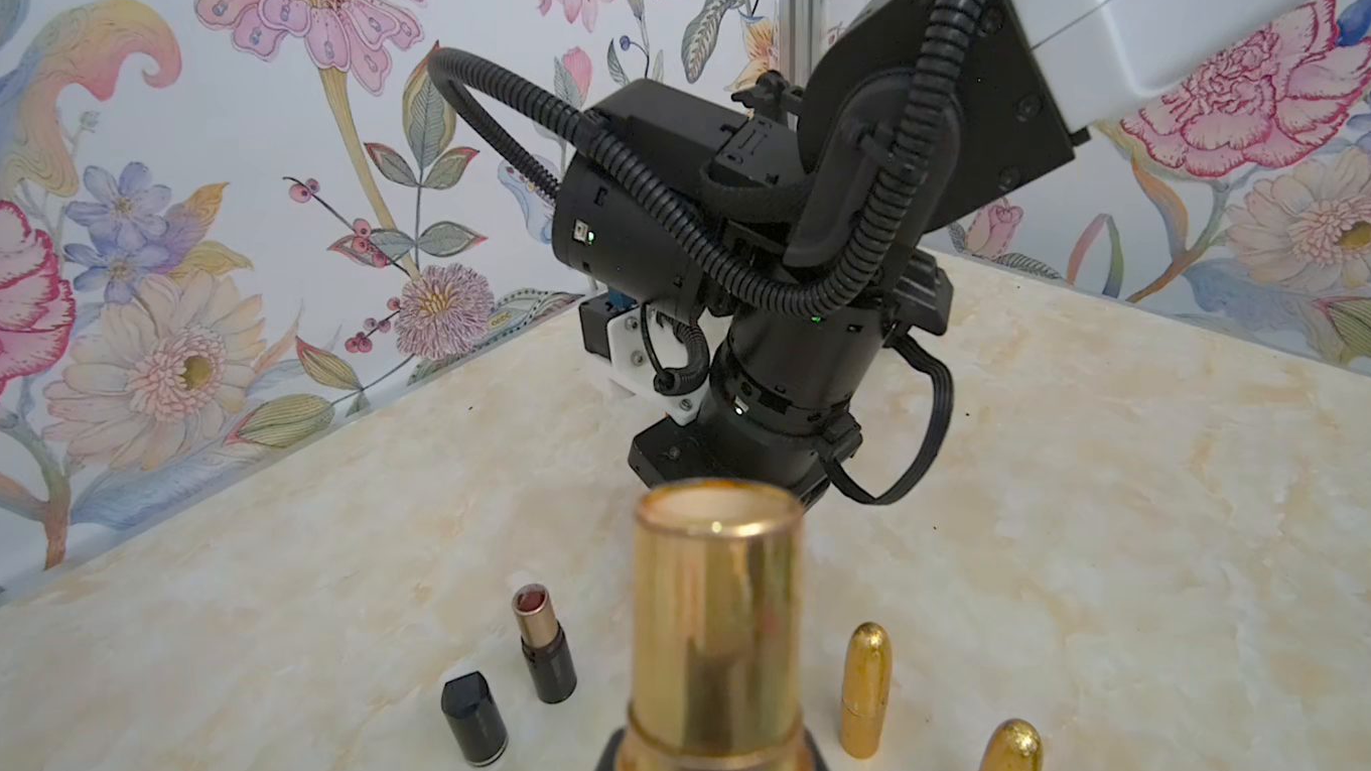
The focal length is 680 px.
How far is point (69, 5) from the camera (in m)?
0.368
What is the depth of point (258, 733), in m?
0.331
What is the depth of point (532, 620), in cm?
30.5
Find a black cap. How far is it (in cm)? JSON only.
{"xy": [470, 708], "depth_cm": 29.4}
